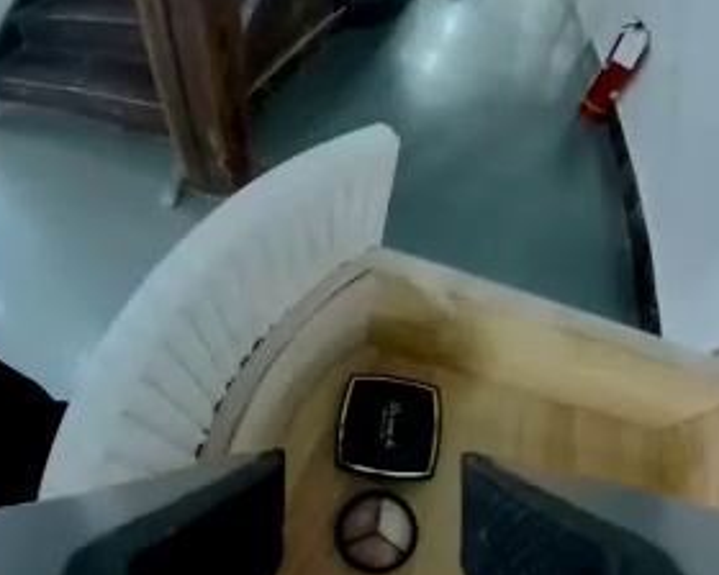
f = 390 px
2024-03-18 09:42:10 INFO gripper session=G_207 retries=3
Does the white ribbed form at (196, 317) or the wooden drawer at (581, 391) sit farther from the camera?
the wooden drawer
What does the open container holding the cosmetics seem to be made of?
It seems to be made of pale wood.
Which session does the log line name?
The log line names session G_207.
Is the spot at pixel (386, 514) located more distant from the camera compared to the spot at pixel (216, 11)? (yes/no)
no
Measure how much further back the spot at pixel (127, 57) is relative to the black square compact at (386, 427). (Unit: centimeters)
86 cm
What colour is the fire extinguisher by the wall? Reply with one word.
Red
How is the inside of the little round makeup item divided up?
It is split into three wedge-shaped sections in different shades.
